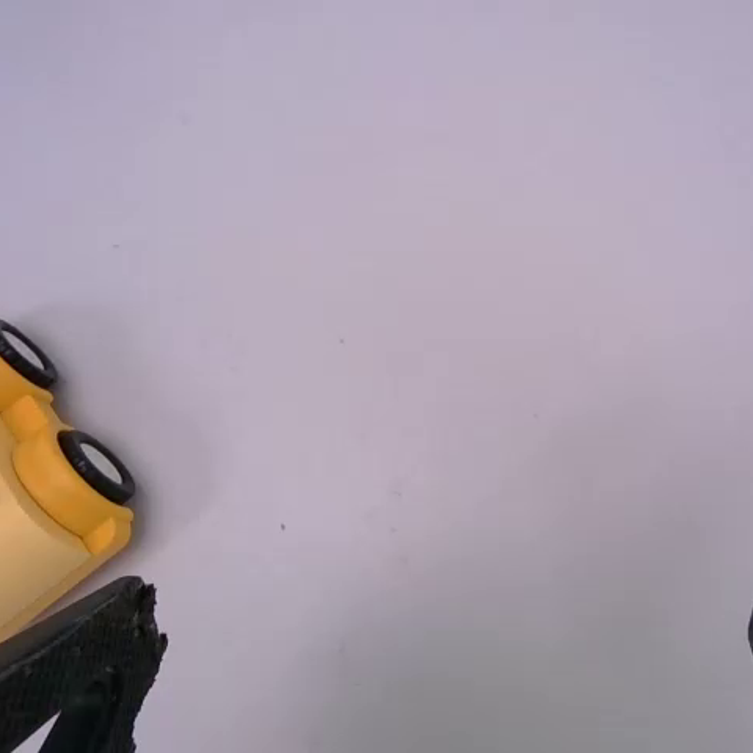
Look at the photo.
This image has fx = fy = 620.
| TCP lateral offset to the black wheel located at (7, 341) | 13.3 centimeters left |
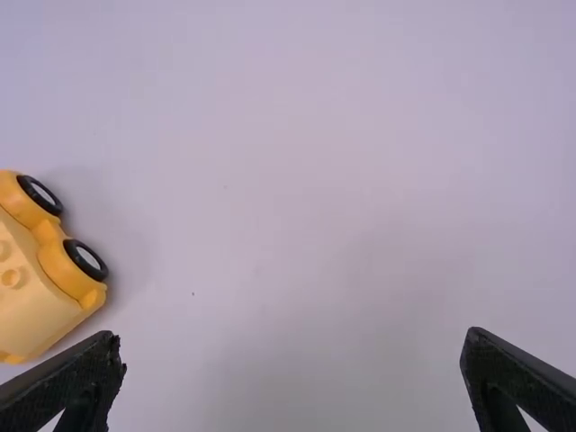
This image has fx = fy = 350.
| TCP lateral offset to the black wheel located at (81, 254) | 10.6 centimeters left |
